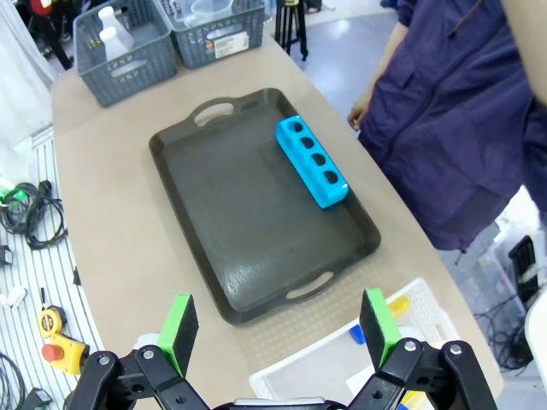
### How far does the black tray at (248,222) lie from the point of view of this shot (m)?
0.523

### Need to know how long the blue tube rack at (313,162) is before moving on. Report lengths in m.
0.174

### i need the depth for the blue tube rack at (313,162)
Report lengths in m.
0.511

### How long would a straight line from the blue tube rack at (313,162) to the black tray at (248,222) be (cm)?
14.8

